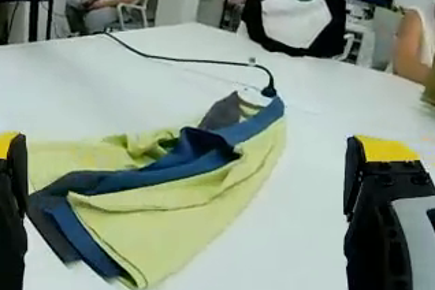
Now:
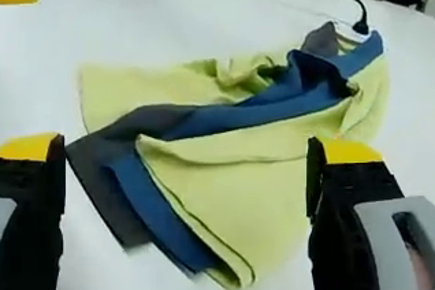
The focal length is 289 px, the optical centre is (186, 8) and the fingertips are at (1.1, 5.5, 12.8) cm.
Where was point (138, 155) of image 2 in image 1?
[70, 205]
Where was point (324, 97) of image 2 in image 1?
[212, 162]
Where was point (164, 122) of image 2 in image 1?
[88, 182]
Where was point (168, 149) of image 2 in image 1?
[89, 201]
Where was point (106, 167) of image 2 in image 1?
[47, 213]
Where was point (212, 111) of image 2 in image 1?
[122, 174]
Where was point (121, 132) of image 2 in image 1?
[57, 190]
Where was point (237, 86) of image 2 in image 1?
[144, 155]
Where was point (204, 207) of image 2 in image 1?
[115, 238]
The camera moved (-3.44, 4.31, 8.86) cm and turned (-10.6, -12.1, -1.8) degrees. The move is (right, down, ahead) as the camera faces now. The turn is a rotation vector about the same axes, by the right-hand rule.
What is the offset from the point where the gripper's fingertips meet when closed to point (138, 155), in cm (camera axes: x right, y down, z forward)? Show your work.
Match in image 1: (70, 205)
Lens distortion: too large to triangulate
Depth: about 17.0 cm
Right of the camera: about -3.1 cm
Down from the camera: about 9.6 cm
Offset = (right, down, depth) - fingertips = (-3.1, 9.6, 17.0) - (1.1, 5.5, 12.8) = (-4.2, 4.1, 4.2) cm
Between the fingers? no
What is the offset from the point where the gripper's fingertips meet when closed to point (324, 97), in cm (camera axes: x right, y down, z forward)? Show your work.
Match in image 1: (212, 162)
Lens distortion: too large to triangulate
Depth: about 23.8 cm
Right of the camera: about 12.8 cm
Down from the camera: about 8.3 cm
Offset = (right, down, depth) - fingertips = (12.8, 8.3, 23.8) - (1.1, 5.5, 12.8) = (11.7, 2.8, 11.0) cm
Between the fingers? no
